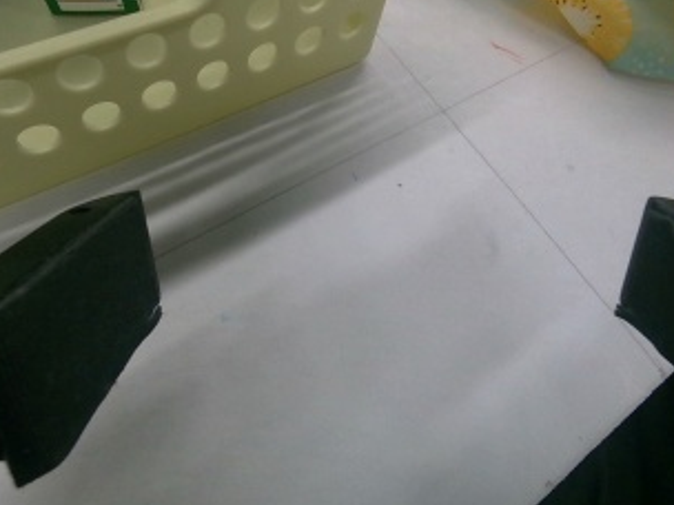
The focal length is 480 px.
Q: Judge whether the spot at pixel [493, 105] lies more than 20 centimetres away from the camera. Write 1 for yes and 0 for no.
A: 0
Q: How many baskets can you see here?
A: There is one basket.
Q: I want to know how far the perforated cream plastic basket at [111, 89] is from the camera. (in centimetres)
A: 11.8 centimetres
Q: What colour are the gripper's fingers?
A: Black or very dark.
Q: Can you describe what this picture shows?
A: Dark gripper fingers reach over a white surface marked with thin lines, with a pale yellow plastic basket full of round holes at the upper left and part of a colourful fruit-patterned item at the upper right.
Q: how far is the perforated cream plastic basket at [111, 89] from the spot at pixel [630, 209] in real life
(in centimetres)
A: 16.3 centimetres
